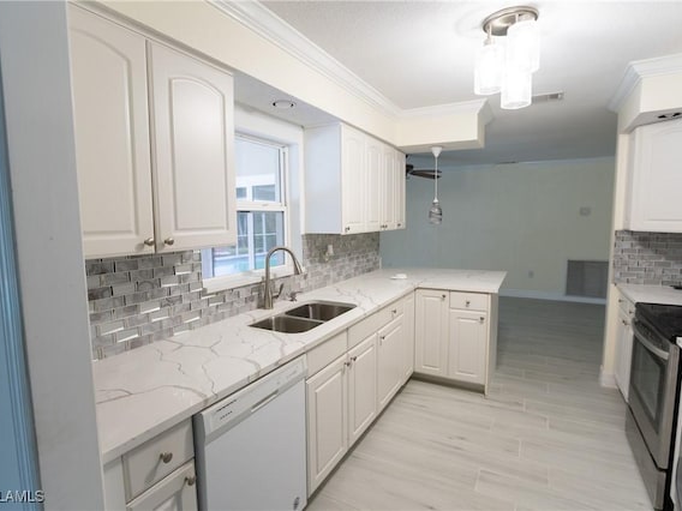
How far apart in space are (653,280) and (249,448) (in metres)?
3.39

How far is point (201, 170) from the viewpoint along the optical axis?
5.06 ft

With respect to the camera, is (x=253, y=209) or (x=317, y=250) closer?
(x=253, y=209)

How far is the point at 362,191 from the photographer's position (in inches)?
116

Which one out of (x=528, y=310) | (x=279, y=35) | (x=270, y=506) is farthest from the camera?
(x=528, y=310)

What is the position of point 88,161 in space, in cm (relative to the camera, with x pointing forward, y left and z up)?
(116, 79, 30)

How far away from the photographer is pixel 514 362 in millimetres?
3639

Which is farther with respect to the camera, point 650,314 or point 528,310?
point 528,310

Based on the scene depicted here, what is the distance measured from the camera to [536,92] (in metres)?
2.80

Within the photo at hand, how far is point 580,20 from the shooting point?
1.80 meters

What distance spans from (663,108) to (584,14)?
3.76 feet

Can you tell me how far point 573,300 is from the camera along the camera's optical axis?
240 inches

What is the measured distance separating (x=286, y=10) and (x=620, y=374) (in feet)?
11.4

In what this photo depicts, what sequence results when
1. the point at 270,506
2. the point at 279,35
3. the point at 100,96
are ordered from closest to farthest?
1. the point at 100,96
2. the point at 270,506
3. the point at 279,35

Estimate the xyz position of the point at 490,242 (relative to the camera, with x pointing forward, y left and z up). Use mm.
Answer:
(6593, -2706, 228)

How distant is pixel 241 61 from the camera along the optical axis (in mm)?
1675

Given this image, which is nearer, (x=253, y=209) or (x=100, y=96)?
(x=100, y=96)

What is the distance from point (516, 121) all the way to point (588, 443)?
9.39 ft

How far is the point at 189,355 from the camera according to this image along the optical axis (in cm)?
154

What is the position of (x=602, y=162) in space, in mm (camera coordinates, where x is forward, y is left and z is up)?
(5742, -4133, 1472)

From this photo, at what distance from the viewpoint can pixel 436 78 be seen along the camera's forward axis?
8.43 feet

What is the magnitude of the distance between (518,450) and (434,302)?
1209mm

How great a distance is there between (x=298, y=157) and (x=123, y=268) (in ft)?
5.00
